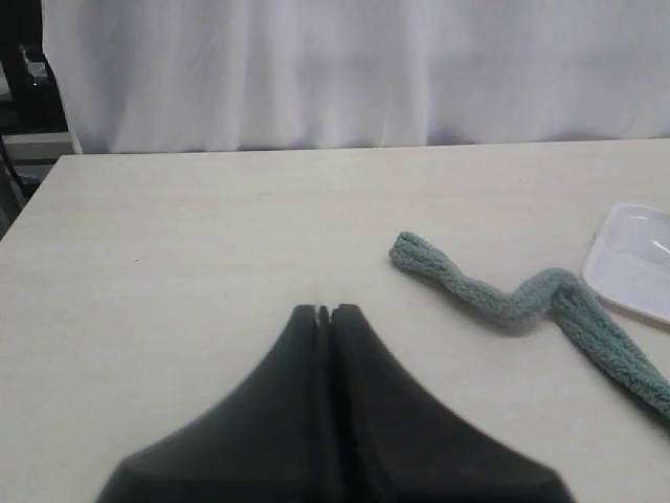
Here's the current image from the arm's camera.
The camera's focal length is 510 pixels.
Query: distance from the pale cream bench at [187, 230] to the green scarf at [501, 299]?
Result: 12 in
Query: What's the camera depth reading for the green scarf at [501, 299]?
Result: 16 in
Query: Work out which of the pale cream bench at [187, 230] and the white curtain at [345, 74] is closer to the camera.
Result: The pale cream bench
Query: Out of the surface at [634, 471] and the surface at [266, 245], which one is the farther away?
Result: The surface at [266, 245]
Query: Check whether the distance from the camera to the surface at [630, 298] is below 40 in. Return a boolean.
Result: True
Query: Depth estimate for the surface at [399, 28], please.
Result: 25 in
